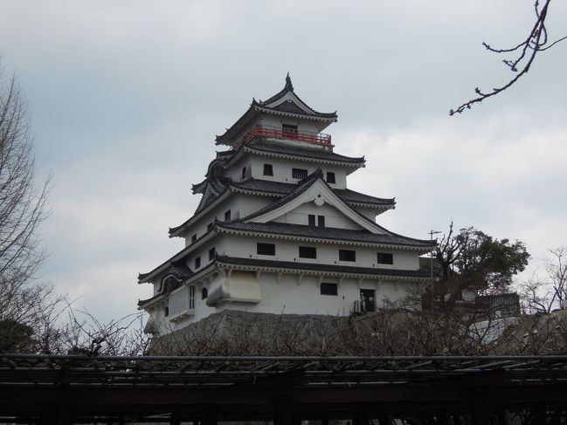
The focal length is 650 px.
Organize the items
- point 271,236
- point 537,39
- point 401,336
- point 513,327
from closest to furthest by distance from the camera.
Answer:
1. point 537,39
2. point 401,336
3. point 513,327
4. point 271,236

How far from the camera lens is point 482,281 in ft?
131

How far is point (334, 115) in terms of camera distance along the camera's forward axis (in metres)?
43.9

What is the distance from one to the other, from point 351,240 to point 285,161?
7396 millimetres

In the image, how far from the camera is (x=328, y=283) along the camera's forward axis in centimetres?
3597

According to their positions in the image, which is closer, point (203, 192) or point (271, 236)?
point (271, 236)

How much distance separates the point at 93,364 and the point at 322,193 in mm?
29672

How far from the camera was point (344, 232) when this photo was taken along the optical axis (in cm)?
3731

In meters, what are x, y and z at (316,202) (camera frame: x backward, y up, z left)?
(-37.22, 0.55, -1.91)

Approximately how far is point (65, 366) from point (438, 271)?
1408 inches

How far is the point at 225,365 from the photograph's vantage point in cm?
927

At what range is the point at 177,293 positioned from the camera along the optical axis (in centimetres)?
3860

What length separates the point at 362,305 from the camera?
35.9 meters

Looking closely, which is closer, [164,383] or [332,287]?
[164,383]

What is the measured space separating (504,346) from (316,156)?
23421 mm

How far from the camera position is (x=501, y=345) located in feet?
56.0

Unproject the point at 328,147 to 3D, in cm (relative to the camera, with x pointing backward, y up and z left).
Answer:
(-4265, 427, -294)

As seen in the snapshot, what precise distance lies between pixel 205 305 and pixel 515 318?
17.6m

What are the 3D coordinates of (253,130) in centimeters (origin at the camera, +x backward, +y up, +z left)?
(-4244, 539, 195)

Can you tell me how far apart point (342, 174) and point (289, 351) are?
99.1 ft

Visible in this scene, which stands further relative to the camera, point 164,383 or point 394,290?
point 394,290

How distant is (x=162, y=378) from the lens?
364 inches

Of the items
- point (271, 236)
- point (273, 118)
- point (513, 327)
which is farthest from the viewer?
point (273, 118)
